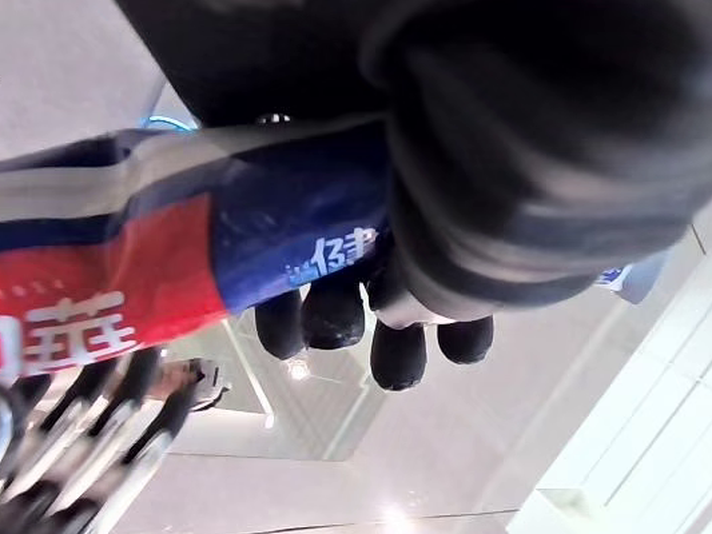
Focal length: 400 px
Looking at point 275,15 and point 331,521, what sits nearer the lens is point 275,15.
Looking at point 400,382 and point 135,139, what sits nearer the lens is point 135,139.
Looking at point 430,513 and point 472,330, what sits nearer the lens is point 472,330.
Measured from the camera, point 470,342 is 5.3 inches away.
The real-world distance between point 331,521 and point 472,330 is approximately 38.7 inches.
